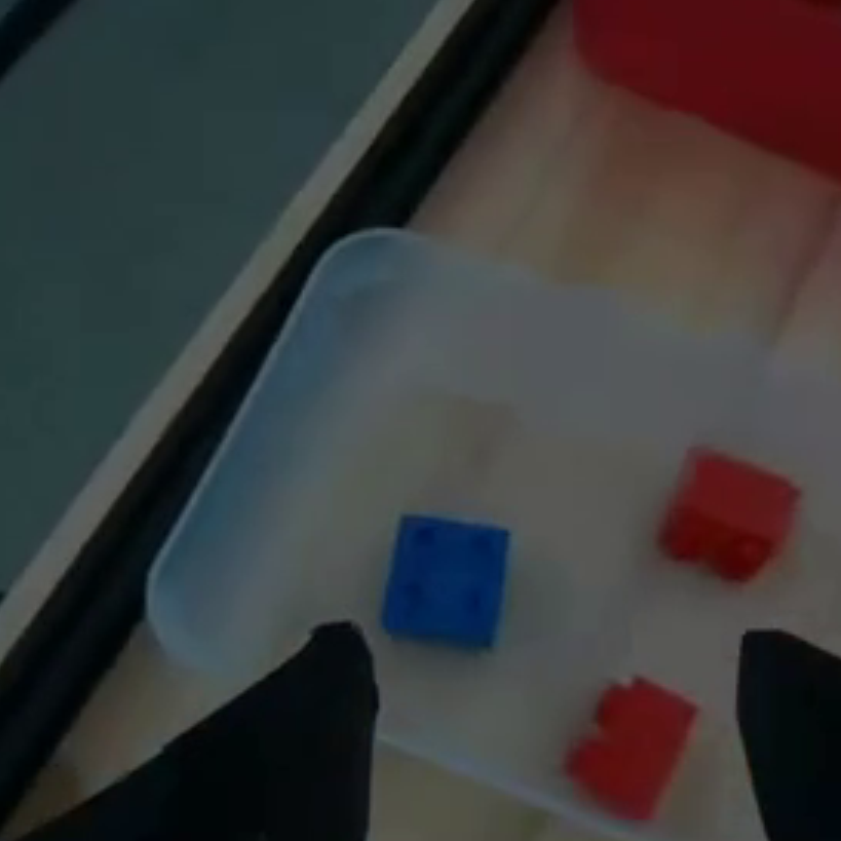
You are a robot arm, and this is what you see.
Prompt: Where would the bin at (x=294, y=408) land, bottom or top, once the image is given a quarter-turn counterclockwise?
Response: Bottom.

Prompt: If the gripper is at the image centre, which way, right or left, must it move in the image to reach the bin at (x=294, y=408)?
Response: Left.

